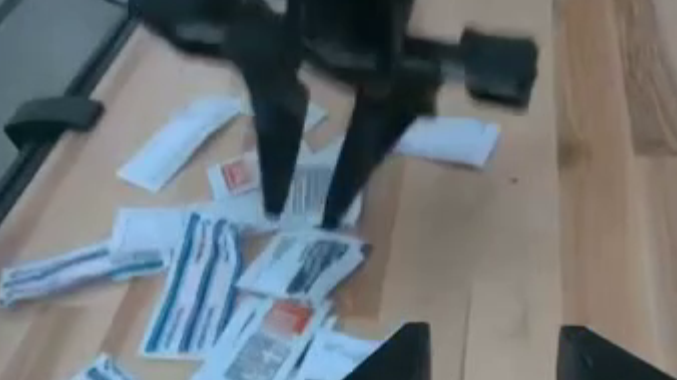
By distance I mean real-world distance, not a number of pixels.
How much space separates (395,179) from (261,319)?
0.367ft

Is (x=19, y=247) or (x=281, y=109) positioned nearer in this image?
(x=281, y=109)

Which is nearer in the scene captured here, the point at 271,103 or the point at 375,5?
the point at 375,5

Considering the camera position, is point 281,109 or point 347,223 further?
point 347,223

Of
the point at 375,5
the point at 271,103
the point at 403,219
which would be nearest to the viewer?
the point at 375,5

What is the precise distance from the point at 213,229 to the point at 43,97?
0.638 ft

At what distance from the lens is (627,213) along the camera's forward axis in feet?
1.06

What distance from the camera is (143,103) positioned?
1.519 feet

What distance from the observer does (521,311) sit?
0.30 metres

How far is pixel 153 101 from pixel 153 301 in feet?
0.56

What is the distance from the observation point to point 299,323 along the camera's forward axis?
314 mm

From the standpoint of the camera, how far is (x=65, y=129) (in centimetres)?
45.4

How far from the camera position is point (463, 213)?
34.5cm

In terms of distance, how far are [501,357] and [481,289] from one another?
0.04 m

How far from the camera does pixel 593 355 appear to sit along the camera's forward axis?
8.7cm

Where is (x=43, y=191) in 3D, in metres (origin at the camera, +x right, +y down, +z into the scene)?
(-0.173, 0.002, 0.416)

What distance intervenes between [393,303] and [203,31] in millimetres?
156

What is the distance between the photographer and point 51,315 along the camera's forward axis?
1.143 feet

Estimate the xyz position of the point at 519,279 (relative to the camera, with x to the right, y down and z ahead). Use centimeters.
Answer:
(8.9, 4.4, 30.8)

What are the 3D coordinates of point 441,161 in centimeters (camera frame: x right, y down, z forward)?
(6.1, -1.7, 37.6)

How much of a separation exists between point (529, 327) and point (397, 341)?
0.21m

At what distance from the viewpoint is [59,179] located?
0.42m

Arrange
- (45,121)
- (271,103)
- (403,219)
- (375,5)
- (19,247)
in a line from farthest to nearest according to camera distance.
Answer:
(45,121)
(19,247)
(403,219)
(271,103)
(375,5)
